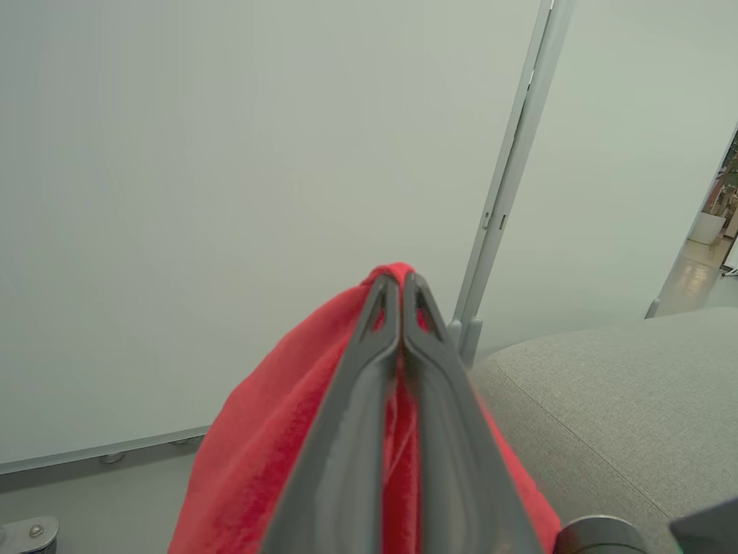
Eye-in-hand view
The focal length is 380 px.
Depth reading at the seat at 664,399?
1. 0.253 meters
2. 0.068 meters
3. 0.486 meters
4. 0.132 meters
3. 0.486 meters
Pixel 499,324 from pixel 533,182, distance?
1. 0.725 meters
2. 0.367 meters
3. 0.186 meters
2. 0.367 meters
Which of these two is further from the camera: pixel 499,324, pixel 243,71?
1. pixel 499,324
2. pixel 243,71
1. pixel 499,324
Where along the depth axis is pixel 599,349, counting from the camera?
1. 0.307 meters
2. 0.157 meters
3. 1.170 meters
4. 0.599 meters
4. 0.599 meters
